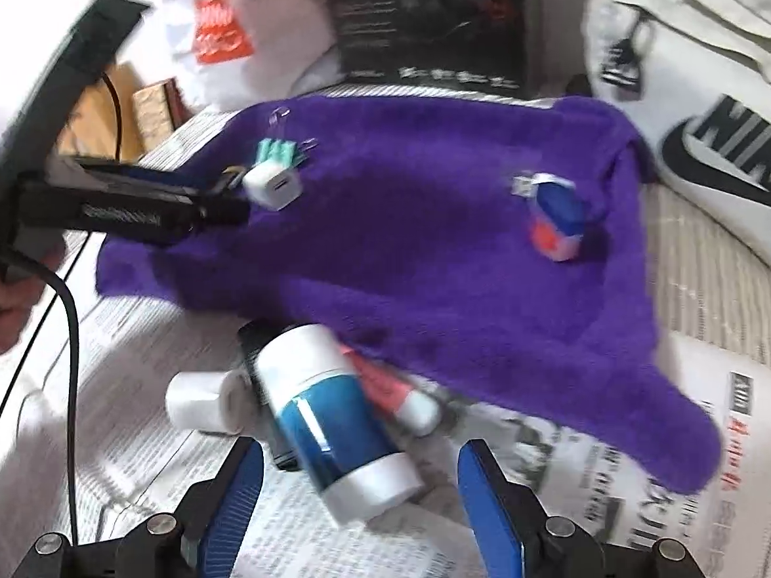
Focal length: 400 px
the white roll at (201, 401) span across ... 3cm.
